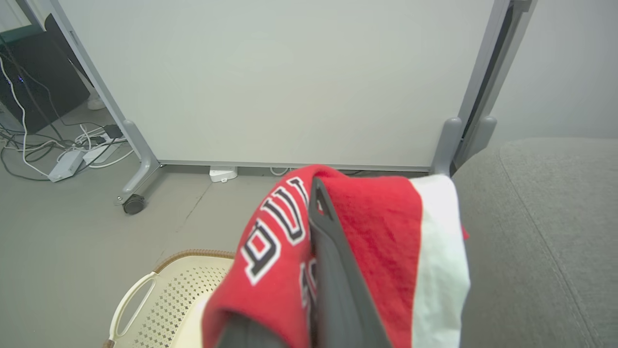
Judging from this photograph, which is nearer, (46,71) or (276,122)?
(276,122)

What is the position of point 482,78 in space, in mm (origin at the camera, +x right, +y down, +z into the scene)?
(384, -211, 514)

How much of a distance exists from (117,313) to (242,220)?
0.365 m

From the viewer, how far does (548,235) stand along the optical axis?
8.97 inches

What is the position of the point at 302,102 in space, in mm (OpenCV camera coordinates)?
(-16, -185, 614)

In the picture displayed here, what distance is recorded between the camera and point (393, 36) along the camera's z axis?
484mm

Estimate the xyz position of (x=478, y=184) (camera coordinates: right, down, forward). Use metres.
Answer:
(0.241, 0.015, 0.334)

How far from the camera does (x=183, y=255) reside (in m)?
0.452

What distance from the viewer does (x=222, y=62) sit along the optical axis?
570mm

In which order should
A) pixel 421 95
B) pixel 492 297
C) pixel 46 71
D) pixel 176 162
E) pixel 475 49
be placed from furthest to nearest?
pixel 46 71, pixel 176 162, pixel 421 95, pixel 475 49, pixel 492 297

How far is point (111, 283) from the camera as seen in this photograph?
0.583 metres

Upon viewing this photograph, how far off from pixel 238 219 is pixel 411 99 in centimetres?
57.4

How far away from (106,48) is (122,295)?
2.056ft

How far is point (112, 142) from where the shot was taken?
3.578 ft

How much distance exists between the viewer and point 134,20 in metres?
0.528

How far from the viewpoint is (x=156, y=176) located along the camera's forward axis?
0.896 m

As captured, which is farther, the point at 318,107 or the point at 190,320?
the point at 318,107

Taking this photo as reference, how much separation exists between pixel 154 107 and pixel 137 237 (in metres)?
0.388

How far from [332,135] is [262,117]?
20.1 cm

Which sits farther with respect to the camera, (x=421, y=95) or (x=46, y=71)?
(x=46, y=71)

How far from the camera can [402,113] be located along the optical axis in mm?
596

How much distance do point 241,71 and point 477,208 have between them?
56.1 centimetres

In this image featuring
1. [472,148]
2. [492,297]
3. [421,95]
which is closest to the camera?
[492,297]
